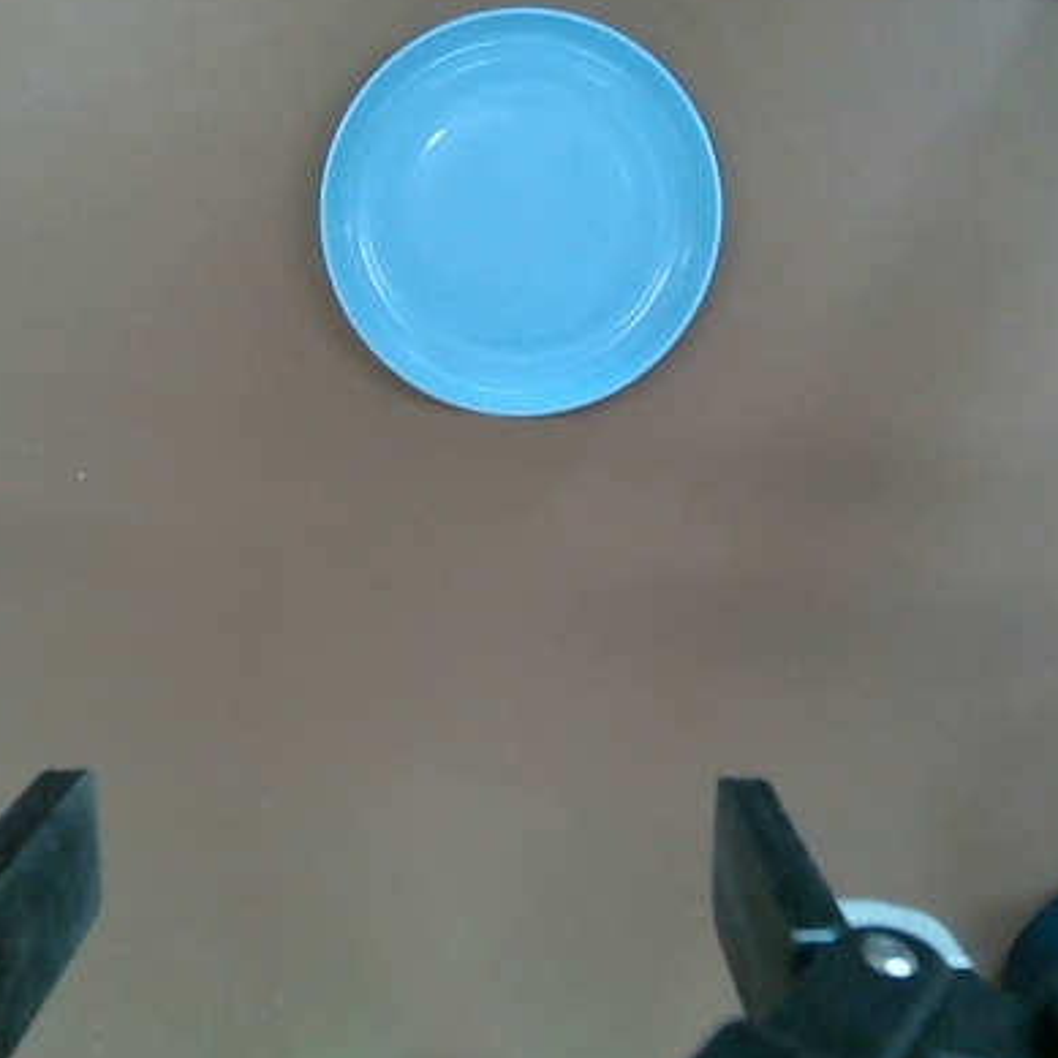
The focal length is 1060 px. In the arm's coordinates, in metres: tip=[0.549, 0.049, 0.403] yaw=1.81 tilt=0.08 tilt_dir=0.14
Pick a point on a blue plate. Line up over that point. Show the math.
Blue plate: at (523, 172)
Where the gripper would land: (463, 390)
Gap right in the image ~ 0.032 m
Gap up in the image ~ 0.111 m
Image right, in the arm's axes = (cos(yaw), sin(yaw)) = (cos(1.81), sin(1.81)) = (-0.237, 0.972)
Image up, in the arm's axes = (-sin(yaw), cos(yaw)) = (-0.972, -0.237)
Move = gap right * image right + gap up * image up = 0.032 * (-0.237, 0.972) + 0.111 * (-0.972, -0.237) = (-0.115, 0.005) m
Goal = tip + move = (0.549, 0.049) + (-0.115, 0.005) = (0.434, 0.054) m
Distance to move = sqrt((-0.115)**2 + 0.005**2) = 0.115 m
Already lined up (within 0.02 m)? 0.115 >= 0.02, so no
